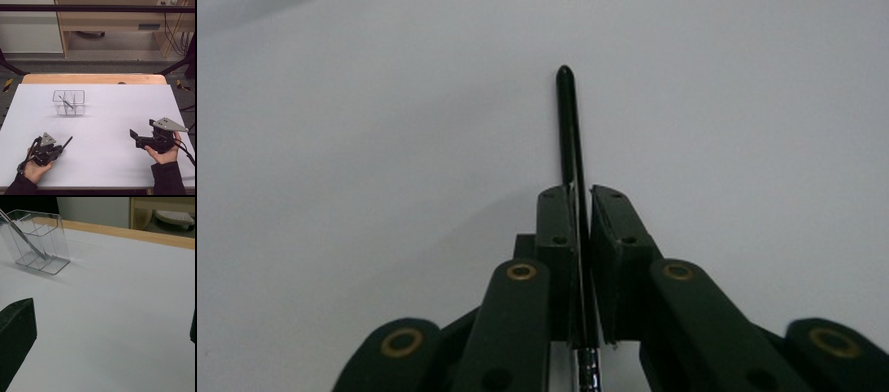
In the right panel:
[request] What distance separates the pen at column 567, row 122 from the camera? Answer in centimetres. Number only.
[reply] 12.9
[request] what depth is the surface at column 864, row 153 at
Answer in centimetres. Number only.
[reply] 13.3
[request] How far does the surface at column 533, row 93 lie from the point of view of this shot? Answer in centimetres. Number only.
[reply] 13.8
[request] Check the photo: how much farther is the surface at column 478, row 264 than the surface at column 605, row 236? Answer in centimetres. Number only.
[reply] 3.0
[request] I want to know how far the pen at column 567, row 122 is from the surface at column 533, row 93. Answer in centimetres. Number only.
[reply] 2.1
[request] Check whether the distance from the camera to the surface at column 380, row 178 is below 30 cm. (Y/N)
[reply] Y
